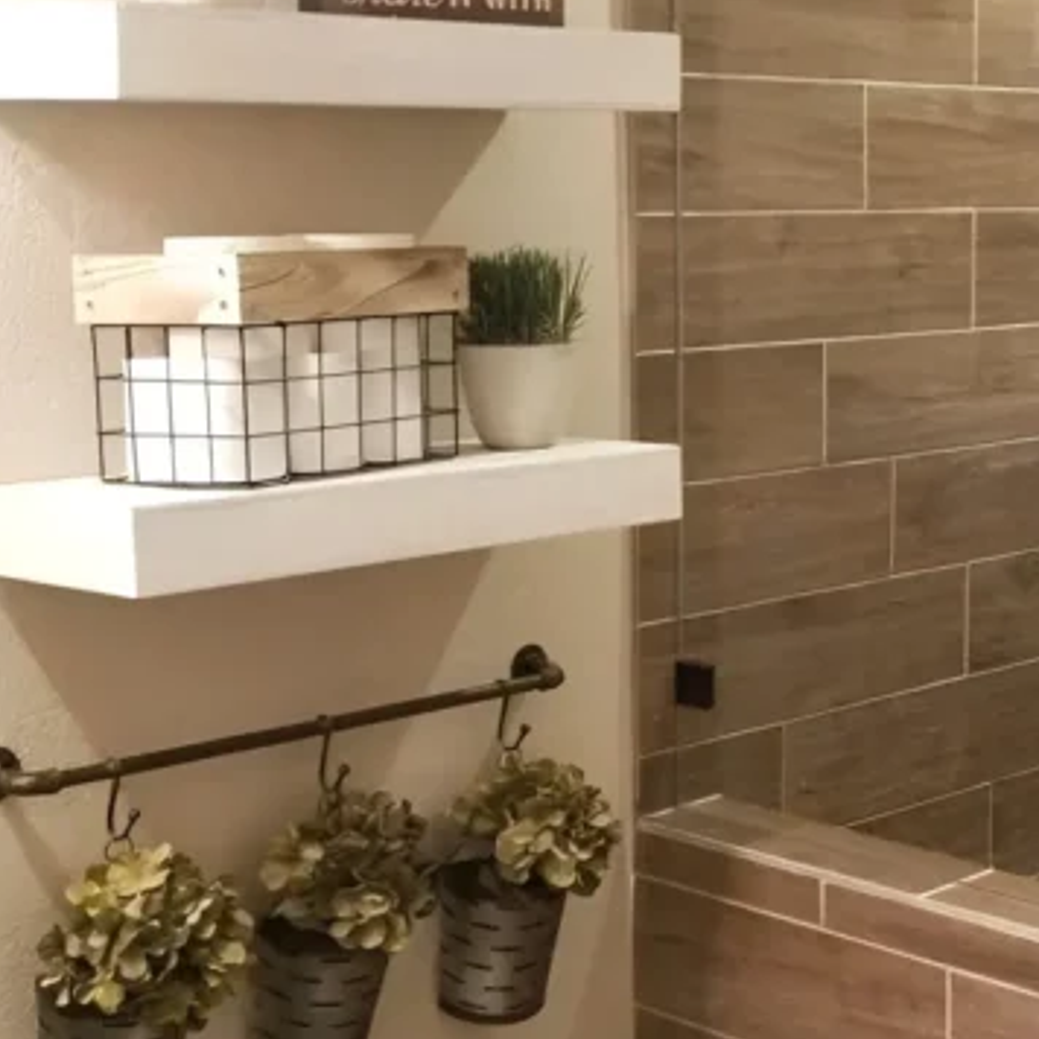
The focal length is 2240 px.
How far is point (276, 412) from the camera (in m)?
1.858
